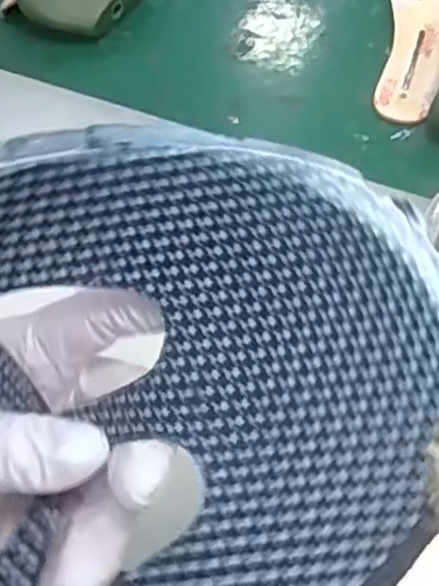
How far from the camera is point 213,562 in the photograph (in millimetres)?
201

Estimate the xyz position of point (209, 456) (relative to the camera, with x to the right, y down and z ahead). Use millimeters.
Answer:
(-2, 45, 204)

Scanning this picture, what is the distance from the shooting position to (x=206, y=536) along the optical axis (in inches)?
7.97

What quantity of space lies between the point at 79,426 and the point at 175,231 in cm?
6.6

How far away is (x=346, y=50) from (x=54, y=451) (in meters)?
0.438

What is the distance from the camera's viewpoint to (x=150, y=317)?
0.218 metres

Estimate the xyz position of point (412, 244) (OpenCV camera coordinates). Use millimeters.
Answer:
(57, -14, 194)

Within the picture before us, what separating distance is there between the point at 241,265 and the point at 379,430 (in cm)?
6.1

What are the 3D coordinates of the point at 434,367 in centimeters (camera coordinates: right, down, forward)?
(6.2, 2.1, 19.4)

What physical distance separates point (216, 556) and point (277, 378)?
49mm

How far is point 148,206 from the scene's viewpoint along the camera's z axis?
0.680 ft

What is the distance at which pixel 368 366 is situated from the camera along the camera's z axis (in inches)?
7.77

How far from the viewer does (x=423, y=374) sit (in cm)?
19.5

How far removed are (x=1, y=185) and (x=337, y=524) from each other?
0.433 ft

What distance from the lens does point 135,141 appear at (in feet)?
0.663

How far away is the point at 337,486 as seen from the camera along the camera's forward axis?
0.645 ft

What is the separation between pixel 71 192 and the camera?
0.672ft

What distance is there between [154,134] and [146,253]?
3.6 cm
